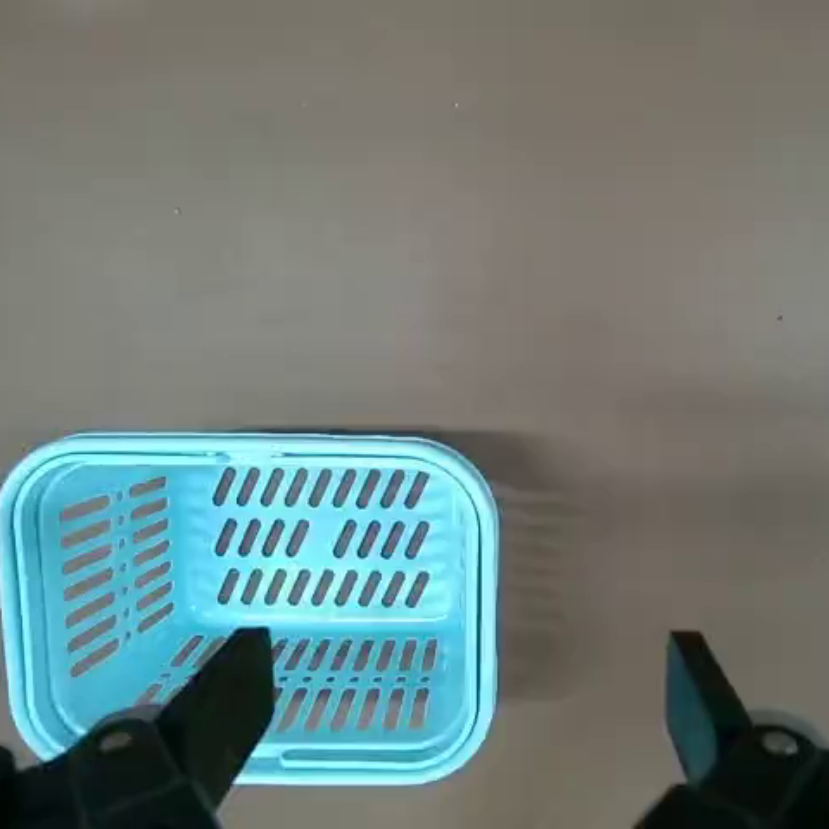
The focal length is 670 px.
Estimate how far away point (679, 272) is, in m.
0.583
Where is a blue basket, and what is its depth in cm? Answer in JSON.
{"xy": [474, 605], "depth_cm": 43.7}
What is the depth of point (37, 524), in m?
0.440
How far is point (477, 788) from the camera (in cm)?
64.2
